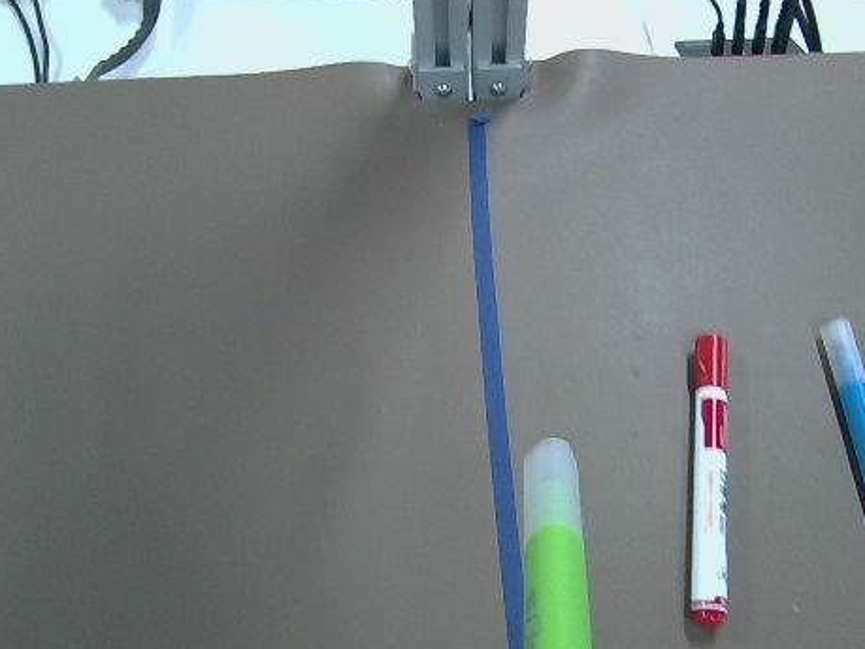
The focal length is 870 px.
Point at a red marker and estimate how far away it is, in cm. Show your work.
Position in the image: (709, 365)
Endpoints: (707, 334), (707, 627)
Span in the image = 627 - 334 = 293 px
Actual span: about 14.8 cm
Distance = focal length * actual span / span in the image = 870 * 14.8 / 293 = 43.9 cm
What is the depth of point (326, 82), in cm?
52.8
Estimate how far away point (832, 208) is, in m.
0.497
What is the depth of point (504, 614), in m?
0.396
